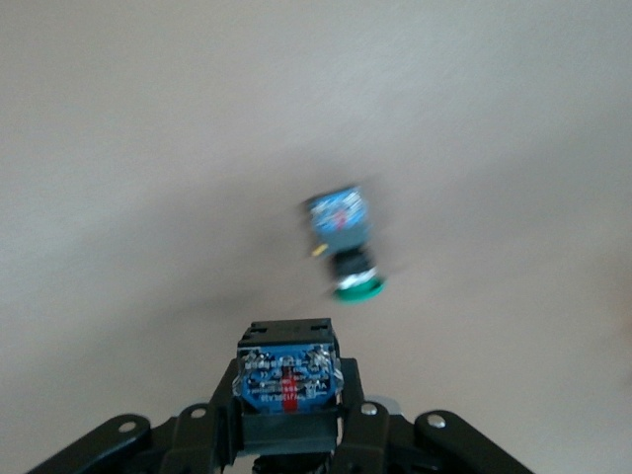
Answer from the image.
* **the point at column 150, row 116 distance from viewpoint (mm):** 268
* **the point at column 558, row 363 distance from viewpoint (mm):** 318
* **the point at column 618, row 182 distance from viewpoint (mm):** 282
* **the point at column 616, row 382 distance from viewpoint (mm):** 322
* **the point at column 255, row 138 distance from viewpoint (mm):** 273
* **the point at column 63, row 278 distance from viewpoint (mm):** 297
* **the point at column 22, row 406 depth (from camera) (mm):** 323
* **d(the point at column 255, row 138, the point at column 616, row 382) (mm):** 359
